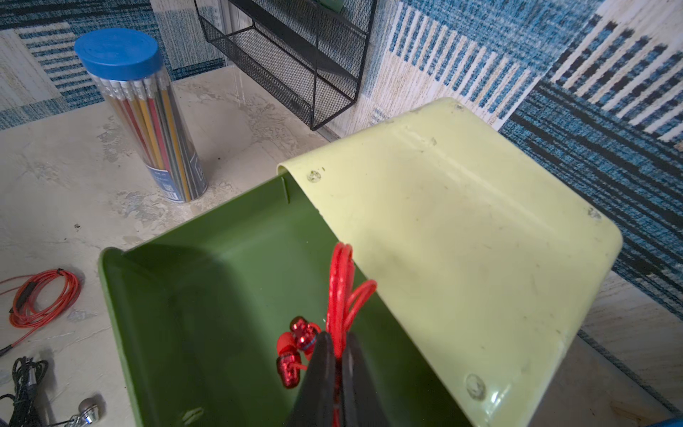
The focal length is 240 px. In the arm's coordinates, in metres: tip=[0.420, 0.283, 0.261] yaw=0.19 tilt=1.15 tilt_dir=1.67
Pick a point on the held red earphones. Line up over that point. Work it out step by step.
Held red earphones: at (342, 281)
Where the gripper would land: (339, 348)
Error right in the picture ≈ -0.004 m
Error up in the picture ≈ 0.016 m
Picture right, in the arm's axes = (cos(yaw), sin(yaw)) = (cos(0.19), sin(0.19)) = (0.982, 0.189)
Picture up, in the arm's axes = (-sin(yaw), cos(yaw)) = (-0.189, 0.982)
Move = error right × picture right + error up × picture up = -0.004 × (0.982, 0.189) + 0.016 × (-0.189, 0.982) = (-0.007, 0.015) m
Target = tip + move = (0.420, 0.283) + (-0.007, 0.015) = (0.413, 0.298) m
Length of the move = √((-0.007)² + 0.015²) = 0.017 m
Lined up already (within 0.02 m)? 0.017 < 0.02, so yes
